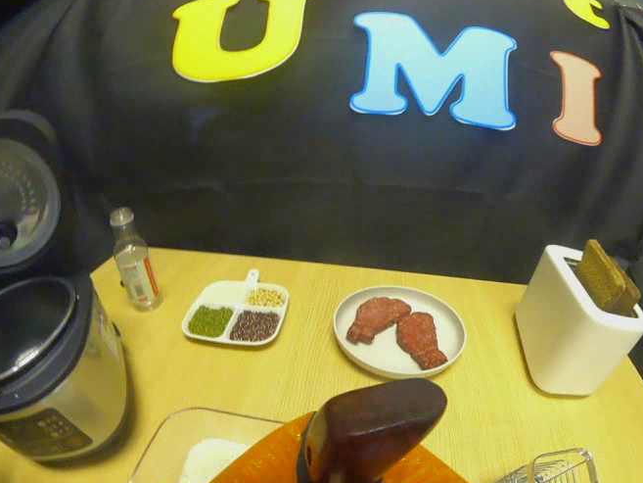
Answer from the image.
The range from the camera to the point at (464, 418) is 29.3 centimetres.
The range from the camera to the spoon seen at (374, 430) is 6.1 centimetres.
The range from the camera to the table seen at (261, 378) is 36.9 centimetres.
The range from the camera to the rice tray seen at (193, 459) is 22.9 centimetres.
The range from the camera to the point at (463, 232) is 67.5 centimetres.
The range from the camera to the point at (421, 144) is 60.5 centimetres.
